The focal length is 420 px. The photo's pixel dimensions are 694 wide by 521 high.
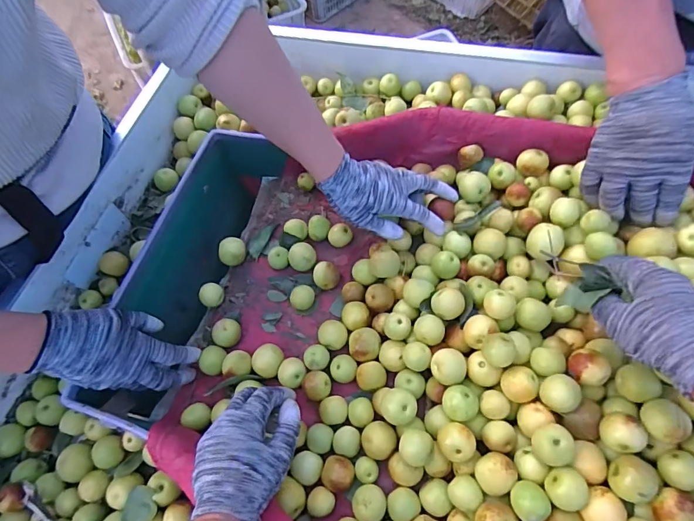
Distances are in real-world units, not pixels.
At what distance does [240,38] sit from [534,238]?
0.377 metres

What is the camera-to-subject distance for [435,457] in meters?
0.430

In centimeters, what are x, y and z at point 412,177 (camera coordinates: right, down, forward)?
(8.1, -10.2, 52.0)

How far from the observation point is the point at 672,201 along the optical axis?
1.482 feet

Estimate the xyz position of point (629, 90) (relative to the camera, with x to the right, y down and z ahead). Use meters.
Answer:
(0.302, -0.182, 0.455)

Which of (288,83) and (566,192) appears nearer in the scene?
(288,83)

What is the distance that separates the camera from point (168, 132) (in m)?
0.664

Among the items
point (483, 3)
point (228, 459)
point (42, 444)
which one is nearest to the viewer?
point (228, 459)

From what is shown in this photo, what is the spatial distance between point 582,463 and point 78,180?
60.9cm

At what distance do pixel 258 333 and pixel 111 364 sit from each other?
0.168 metres

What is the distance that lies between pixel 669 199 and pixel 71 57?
651 mm

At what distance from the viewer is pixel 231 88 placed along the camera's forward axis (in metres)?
0.425

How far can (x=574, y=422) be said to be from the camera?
40.4cm

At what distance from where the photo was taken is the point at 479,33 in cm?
188.1

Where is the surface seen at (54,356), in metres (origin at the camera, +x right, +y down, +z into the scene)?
(-0.285, 0.093, 0.413)

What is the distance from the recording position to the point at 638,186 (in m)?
0.449

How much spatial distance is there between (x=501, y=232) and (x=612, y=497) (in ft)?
0.925

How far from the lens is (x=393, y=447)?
1.439ft

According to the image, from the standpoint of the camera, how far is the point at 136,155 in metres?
0.617

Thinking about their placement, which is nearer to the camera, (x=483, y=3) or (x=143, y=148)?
(x=143, y=148)

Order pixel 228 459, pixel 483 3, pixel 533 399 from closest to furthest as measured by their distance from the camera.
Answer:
pixel 228 459
pixel 533 399
pixel 483 3

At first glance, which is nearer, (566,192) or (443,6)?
(566,192)

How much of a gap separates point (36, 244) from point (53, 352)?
4.90 inches
